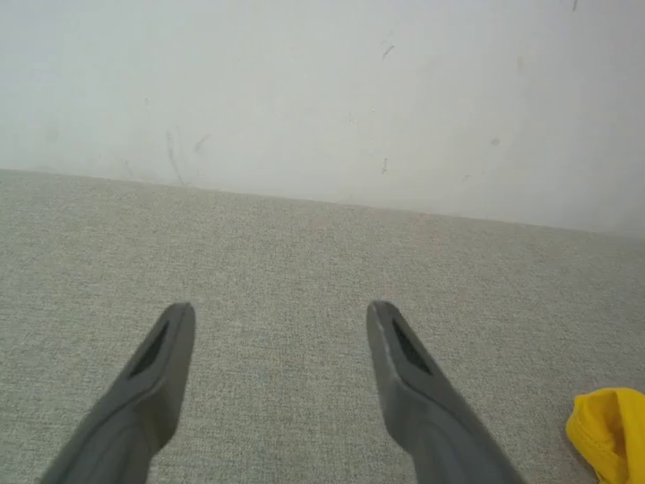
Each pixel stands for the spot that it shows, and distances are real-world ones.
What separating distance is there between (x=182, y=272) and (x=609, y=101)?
1.706ft

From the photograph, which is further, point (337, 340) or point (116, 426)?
point (337, 340)

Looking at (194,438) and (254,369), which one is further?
(254,369)

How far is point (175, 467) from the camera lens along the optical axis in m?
0.19

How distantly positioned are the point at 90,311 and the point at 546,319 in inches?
11.61

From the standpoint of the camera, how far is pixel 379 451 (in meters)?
0.21

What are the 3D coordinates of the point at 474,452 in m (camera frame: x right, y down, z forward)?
(0.023, 0.032, 0.067)

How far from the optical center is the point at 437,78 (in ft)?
1.66

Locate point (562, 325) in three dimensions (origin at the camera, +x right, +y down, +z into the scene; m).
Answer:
(0.163, 0.057, 0.308)

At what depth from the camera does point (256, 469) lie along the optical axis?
0.19 meters

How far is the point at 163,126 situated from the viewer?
1.714 feet

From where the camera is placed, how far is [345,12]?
0.46m

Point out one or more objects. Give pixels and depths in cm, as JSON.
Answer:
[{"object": "plain pale wall", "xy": [300, 48], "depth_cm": 48.0}]

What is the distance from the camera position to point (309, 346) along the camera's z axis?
0.830 feet

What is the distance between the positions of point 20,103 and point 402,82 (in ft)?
1.45

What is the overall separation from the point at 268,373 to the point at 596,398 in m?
0.16

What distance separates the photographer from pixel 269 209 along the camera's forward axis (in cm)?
40.8

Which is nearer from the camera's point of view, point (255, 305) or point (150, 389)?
point (150, 389)
